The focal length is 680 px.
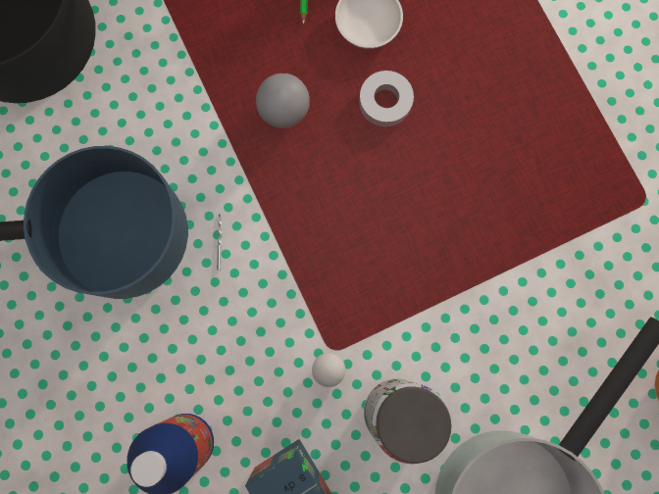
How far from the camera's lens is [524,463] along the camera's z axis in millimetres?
812

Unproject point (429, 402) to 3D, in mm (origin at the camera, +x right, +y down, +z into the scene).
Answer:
(99, 155, 682)

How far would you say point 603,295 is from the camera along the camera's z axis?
0.849 meters

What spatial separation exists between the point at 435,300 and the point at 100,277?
416mm

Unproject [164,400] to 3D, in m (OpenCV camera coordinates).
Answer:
(-0.200, 0.186, 0.816)

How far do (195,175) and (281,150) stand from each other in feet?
0.376

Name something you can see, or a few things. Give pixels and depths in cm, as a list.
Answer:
- jar [407, 420]: 67.9 cm
- bowl [369, 22]: 89.3 cm
- pot [84, 225]: 84.3 cm

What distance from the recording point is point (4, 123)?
0.865m

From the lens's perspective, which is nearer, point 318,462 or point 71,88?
point 318,462

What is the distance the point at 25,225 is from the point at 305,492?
0.421 metres

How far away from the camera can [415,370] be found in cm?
82.9

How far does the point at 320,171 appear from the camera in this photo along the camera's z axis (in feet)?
2.836

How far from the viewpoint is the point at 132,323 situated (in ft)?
2.721

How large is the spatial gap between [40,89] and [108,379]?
374 mm

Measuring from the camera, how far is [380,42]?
2.892ft

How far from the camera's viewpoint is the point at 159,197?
851mm
